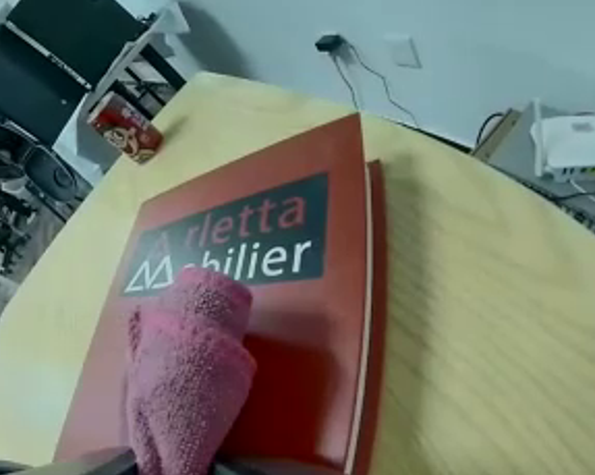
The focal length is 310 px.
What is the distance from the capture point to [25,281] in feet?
1.365

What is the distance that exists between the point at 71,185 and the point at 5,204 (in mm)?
2453

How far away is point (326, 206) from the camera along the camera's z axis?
0.138m

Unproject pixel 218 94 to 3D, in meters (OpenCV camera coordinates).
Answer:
(-0.083, -0.171, 0.356)

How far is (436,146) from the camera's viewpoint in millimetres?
175

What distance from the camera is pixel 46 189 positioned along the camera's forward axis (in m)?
1.756

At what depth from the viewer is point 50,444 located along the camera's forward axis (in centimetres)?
16.8

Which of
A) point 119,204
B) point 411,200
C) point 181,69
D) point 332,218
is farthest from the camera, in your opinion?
point 181,69

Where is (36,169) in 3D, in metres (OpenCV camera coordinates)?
(-1.741, -0.562, 1.664)

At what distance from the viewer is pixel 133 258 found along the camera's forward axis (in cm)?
19.1

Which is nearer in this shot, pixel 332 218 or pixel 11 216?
pixel 332 218

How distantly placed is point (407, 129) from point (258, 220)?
106 millimetres

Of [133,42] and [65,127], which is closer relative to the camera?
[65,127]

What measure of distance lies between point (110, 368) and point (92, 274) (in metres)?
0.187

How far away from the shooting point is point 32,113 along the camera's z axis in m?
0.820

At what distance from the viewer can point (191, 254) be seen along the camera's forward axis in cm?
16.3

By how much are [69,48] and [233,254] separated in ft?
4.819

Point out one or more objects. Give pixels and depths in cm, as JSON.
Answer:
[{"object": "pink cloth", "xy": [189, 355], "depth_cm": 8.6}]
